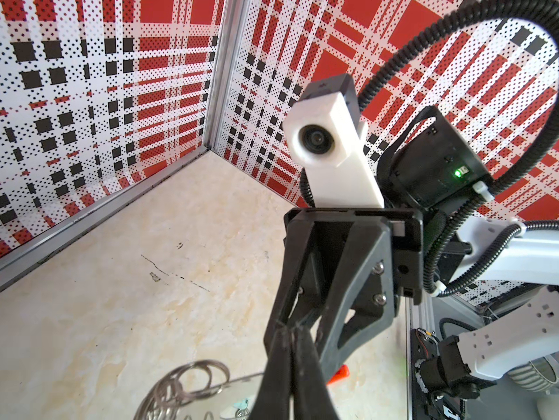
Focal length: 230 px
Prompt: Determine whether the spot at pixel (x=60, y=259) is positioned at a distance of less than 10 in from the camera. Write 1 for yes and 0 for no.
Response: 0

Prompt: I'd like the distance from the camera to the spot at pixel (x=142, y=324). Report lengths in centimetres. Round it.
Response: about 40 cm

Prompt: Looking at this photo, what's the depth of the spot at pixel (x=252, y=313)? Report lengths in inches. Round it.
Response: about 19 in

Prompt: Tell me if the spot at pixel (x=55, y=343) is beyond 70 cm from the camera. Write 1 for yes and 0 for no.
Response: 0

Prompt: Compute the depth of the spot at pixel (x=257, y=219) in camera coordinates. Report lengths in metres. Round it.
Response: about 0.63 m

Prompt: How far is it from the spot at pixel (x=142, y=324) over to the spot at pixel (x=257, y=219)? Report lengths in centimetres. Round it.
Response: about 32 cm

